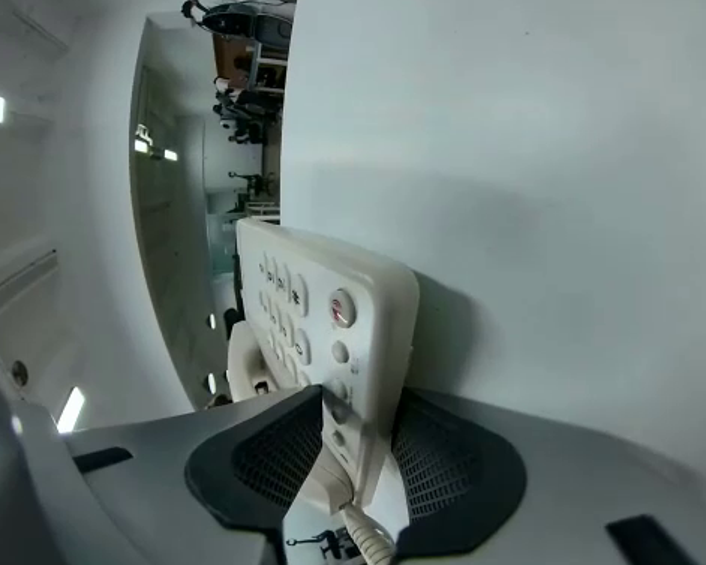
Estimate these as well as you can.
Question: Find the distance between the spot at 159,363 and the camera. Report lengths in m. Reply in plain English.
Answer: 2.57 meters or so.

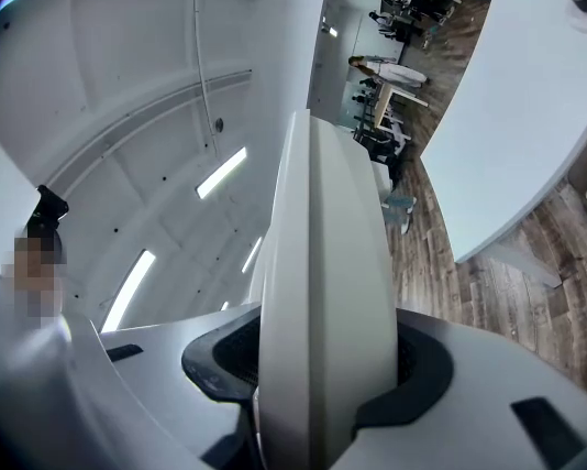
Question: Find the distance between the spot at 223,221 and the camera. Report lengths in m. Reply in plain English.
Answer: 4.20 meters or so.

